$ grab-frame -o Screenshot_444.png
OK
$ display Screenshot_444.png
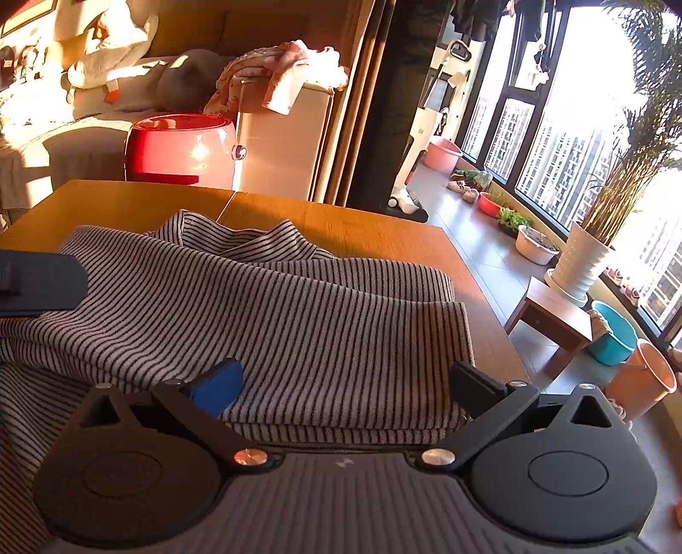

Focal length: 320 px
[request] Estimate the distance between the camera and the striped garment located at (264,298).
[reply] Looks like 15.1 cm.
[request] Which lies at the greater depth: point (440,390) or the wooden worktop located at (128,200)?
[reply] That would be the wooden worktop located at (128,200).
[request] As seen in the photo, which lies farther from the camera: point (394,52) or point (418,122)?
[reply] I think point (418,122).
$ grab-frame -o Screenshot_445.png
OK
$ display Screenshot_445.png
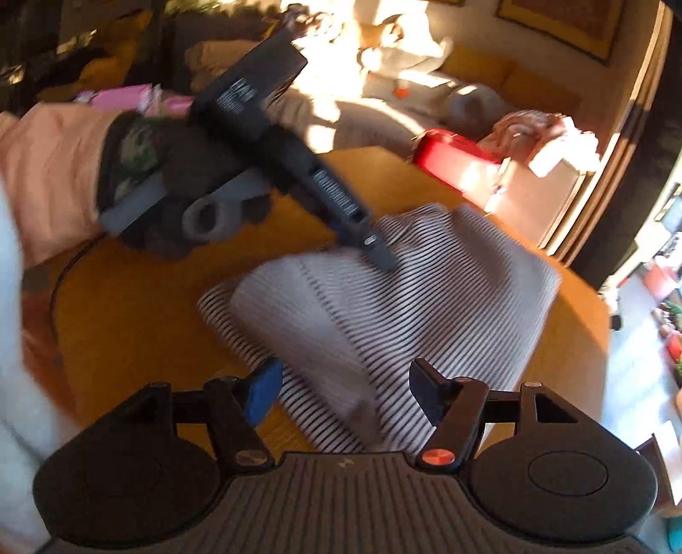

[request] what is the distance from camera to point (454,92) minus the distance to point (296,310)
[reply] Roughly 108.4 cm.
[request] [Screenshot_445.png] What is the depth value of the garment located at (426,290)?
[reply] 25.6 cm or so.
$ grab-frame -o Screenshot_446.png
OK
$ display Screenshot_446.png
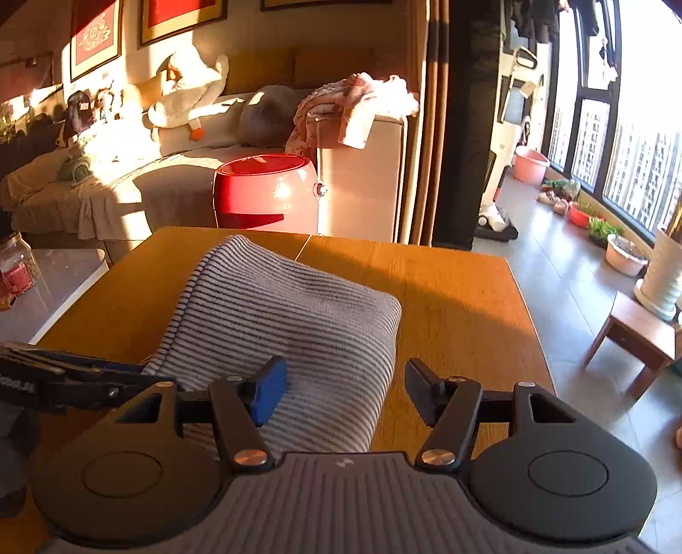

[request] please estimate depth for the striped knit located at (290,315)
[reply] It's 16.8 cm away.
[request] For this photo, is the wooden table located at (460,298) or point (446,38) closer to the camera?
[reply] Looks like the wooden table located at (460,298).
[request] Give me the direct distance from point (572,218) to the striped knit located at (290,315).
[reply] I'd say 267.1 cm.
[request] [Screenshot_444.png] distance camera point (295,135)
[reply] I'd estimate 74.1 cm.
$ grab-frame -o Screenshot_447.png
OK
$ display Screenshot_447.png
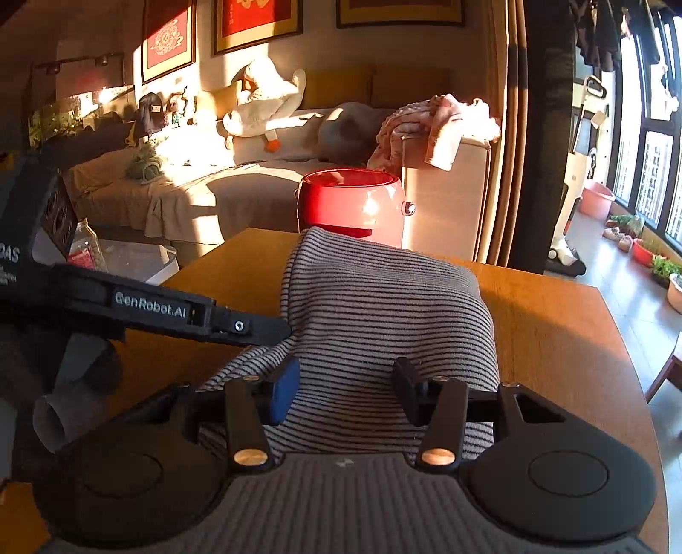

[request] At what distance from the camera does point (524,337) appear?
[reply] Estimated at 26.3 cm.
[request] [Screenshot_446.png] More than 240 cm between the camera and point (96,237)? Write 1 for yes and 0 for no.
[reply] 0
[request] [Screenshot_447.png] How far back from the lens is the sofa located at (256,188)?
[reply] 107.5 cm.
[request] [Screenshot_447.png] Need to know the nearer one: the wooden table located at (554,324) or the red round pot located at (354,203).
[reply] Closer: the wooden table
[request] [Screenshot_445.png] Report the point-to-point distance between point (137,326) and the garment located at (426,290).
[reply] About 22.9 cm, straight-line.
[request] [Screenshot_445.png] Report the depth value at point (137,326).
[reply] Around 19.8 cm.
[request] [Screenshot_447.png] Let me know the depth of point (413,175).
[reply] Estimated at 81.5 cm.
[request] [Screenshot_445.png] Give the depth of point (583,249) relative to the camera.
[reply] That's 116.2 cm.
